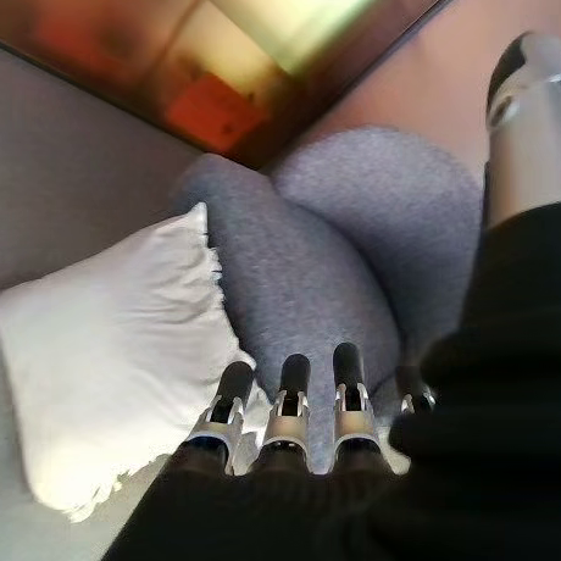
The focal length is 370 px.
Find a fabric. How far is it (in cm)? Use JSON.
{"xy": [120, 342], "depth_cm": 53.9}
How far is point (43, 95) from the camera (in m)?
0.98
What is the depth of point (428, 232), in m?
1.08
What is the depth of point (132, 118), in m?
1.21
